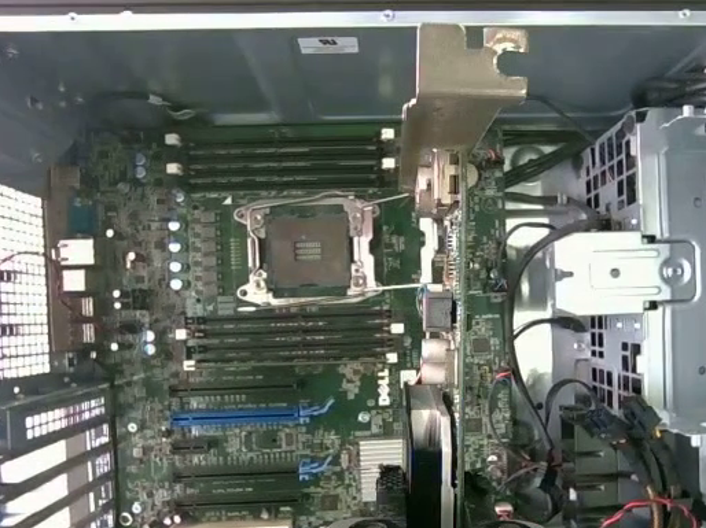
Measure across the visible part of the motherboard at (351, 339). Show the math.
Actual span ≈ 29.1 cm
Opposite edges: (95, 358), (501, 328)
Span in the image = √((501 - 95)² + (358 - 328)²) = 407 px
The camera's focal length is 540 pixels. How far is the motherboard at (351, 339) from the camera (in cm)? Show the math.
Depth = focal length · actual span / span in the image = 540 · 29.1 / 407 = 38.6 cm
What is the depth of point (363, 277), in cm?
38.3
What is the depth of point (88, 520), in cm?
34.7
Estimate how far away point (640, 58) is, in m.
0.296
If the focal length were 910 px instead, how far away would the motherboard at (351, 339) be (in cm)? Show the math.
Depth = focal length · actual span / span in the image = 910 · 29.1 / 407 = 65.1 cm
